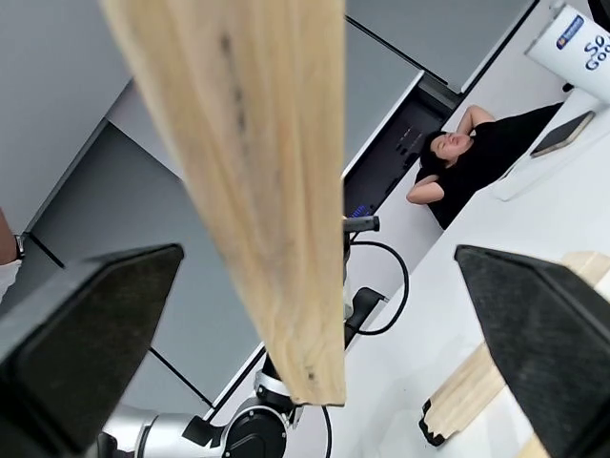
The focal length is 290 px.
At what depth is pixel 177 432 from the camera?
13.06 inches

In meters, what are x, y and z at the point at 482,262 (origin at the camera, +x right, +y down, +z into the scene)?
(0.047, 0.005, 0.078)

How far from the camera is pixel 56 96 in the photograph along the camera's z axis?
4.782 feet

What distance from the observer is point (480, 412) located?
0.271m

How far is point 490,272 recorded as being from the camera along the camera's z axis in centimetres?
7.5

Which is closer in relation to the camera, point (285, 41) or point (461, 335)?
point (285, 41)

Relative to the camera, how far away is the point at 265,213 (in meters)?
0.085

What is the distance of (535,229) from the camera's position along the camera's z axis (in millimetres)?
413

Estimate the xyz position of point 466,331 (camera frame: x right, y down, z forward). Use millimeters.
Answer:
(211, 118, 388)

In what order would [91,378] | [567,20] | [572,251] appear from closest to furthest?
[91,378], [572,251], [567,20]

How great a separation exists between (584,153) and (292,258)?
1.863 ft

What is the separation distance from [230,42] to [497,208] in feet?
2.256

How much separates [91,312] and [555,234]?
1.537 ft

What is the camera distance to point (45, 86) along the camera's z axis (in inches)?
54.29

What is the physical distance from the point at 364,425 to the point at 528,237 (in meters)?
0.371

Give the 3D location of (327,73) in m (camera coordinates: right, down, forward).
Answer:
(0.004, -0.038, 0.065)

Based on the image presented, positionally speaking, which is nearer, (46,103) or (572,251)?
(572,251)

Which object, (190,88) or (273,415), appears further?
(273,415)

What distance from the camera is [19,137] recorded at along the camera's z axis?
146.1 centimetres

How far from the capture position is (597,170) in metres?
0.373

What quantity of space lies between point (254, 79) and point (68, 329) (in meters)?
0.063

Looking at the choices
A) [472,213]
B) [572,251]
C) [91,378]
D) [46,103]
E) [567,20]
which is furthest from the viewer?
[46,103]
